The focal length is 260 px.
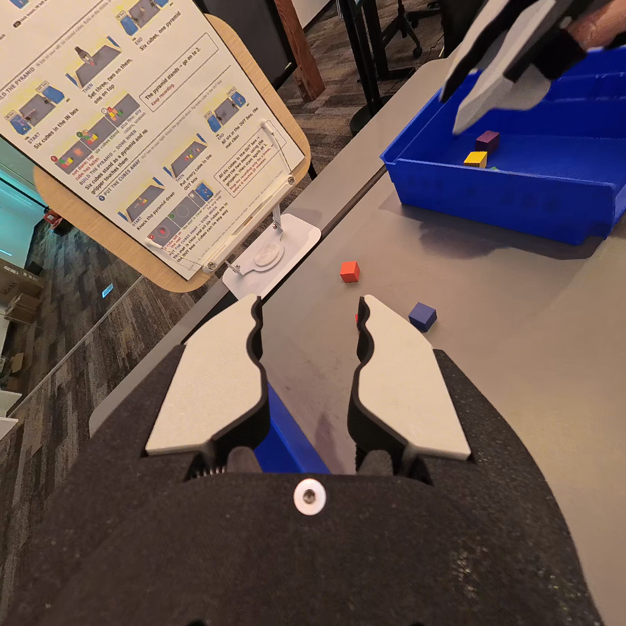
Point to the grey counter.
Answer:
(491, 389)

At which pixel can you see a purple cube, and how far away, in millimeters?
(487, 141), 431 millimeters

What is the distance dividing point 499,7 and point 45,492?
2787 millimetres

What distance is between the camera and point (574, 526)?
22.5 centimetres

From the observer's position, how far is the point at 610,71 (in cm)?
32.8

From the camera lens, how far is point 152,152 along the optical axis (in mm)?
358

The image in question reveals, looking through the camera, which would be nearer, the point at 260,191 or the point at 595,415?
the point at 595,415

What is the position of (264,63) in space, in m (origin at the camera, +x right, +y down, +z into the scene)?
(-0.145, -0.740, 0.779)

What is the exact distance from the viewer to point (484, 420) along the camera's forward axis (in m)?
0.068

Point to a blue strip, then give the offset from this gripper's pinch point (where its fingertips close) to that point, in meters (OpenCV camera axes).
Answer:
[288, 437], offset (-0.026, 0.140, 0.135)

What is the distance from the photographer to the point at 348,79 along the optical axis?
2.561 meters

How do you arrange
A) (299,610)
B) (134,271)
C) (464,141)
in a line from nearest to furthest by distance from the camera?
1. (299,610)
2. (464,141)
3. (134,271)

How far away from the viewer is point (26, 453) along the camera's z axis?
202.4 centimetres

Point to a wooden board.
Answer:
(271, 84)

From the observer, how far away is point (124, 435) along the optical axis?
6.3 centimetres

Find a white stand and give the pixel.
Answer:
[271, 254]

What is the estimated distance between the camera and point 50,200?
32.9cm

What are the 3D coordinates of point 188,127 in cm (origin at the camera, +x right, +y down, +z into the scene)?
(-17.4, -26.0, 36.7)

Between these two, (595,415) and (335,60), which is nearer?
(595,415)

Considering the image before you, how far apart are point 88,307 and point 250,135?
3388mm

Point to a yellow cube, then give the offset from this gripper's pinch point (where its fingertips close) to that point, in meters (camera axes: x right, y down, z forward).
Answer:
[475,158], offset (0.264, -0.241, 0.280)

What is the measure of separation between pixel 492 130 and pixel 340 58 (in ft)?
11.483

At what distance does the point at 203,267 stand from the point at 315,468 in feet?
1.083
